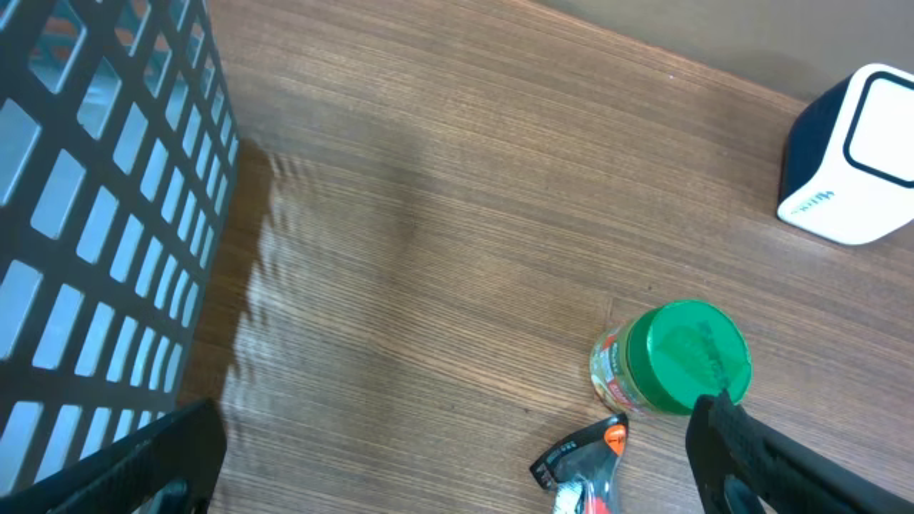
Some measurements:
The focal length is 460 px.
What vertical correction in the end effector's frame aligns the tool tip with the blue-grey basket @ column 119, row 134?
3.9cm up

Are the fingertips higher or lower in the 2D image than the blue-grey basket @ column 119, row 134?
lower

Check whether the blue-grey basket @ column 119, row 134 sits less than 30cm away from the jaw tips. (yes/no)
yes

